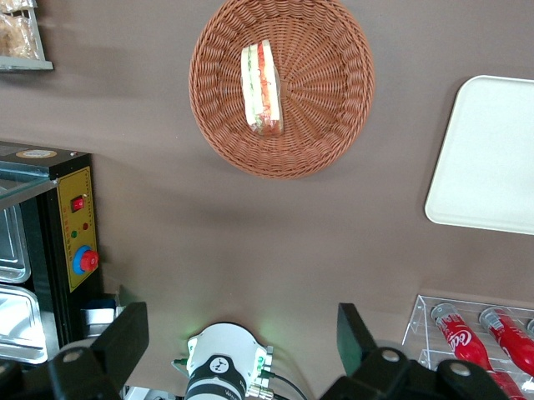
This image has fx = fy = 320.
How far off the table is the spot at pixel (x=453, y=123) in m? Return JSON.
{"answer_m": 0.000}
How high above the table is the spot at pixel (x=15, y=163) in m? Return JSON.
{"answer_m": 0.120}
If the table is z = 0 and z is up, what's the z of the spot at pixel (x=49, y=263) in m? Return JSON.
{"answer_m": 0.132}
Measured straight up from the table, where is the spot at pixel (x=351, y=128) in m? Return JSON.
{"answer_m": 0.047}
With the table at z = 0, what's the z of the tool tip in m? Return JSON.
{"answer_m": 0.461}
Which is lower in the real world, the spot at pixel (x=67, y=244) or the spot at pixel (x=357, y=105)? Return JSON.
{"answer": "spot at pixel (x=357, y=105)"}
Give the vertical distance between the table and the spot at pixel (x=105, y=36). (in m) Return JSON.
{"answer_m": 0.000}
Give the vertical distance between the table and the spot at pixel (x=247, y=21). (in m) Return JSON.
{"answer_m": 0.021}
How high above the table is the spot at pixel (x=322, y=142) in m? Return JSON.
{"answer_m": 0.019}
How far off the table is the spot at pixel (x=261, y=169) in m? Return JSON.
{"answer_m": 0.050}
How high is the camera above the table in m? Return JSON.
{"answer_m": 0.594}
